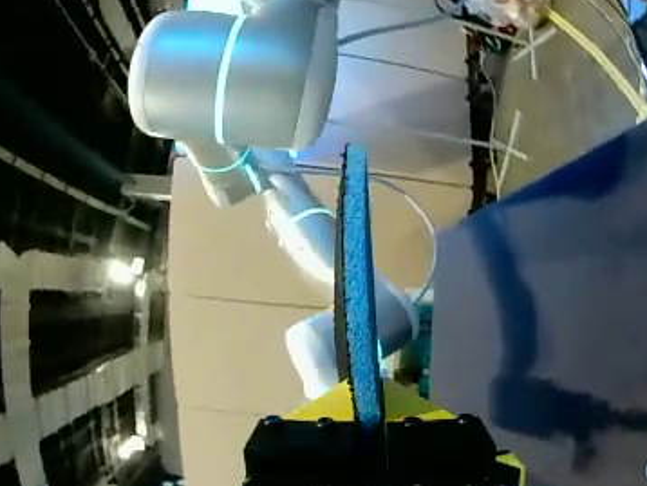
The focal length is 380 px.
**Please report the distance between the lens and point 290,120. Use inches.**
It's about 12 inches away.

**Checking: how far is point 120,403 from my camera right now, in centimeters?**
Depth: 585 centimeters.

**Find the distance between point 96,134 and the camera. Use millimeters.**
The depth is 4817 millimeters.

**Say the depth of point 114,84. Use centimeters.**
491 centimeters or so.

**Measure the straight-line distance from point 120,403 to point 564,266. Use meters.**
Roughly 7.37 meters in a straight line.

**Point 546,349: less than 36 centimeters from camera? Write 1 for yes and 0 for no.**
0

